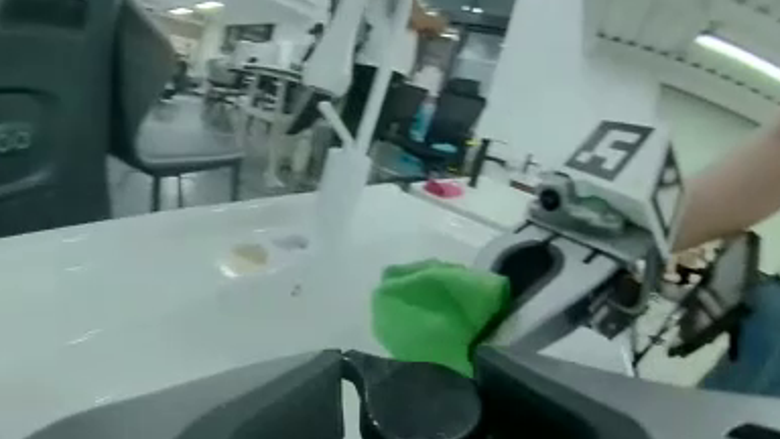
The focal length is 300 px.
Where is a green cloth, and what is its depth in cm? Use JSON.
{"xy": [433, 307], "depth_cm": 16.9}
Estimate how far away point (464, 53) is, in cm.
496.3
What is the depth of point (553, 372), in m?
0.067
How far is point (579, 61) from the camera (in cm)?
361.5
